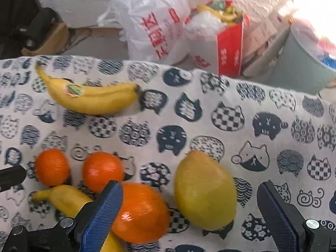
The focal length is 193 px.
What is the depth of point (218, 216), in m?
0.165
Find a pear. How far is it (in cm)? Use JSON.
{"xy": [204, 191], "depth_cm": 16.6}
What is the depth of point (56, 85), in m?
0.205
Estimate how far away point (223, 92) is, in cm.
23.7
